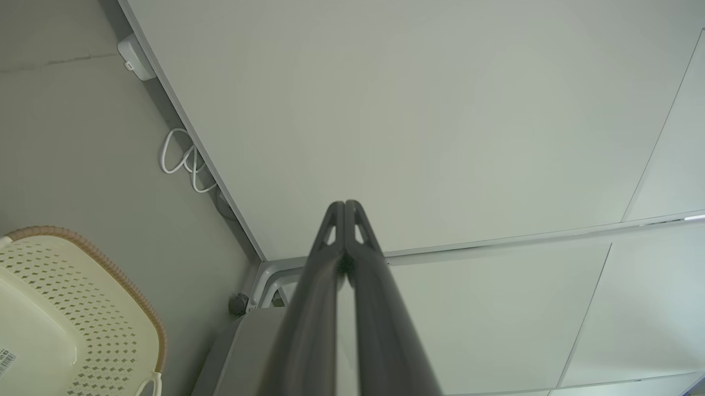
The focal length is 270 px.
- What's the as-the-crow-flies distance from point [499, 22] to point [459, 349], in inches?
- 50.6in
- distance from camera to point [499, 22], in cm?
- 53.8cm
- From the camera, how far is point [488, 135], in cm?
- 67.4cm
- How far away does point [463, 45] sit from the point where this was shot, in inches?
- 22.2in
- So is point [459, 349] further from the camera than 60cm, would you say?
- yes
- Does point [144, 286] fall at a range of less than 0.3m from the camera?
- no
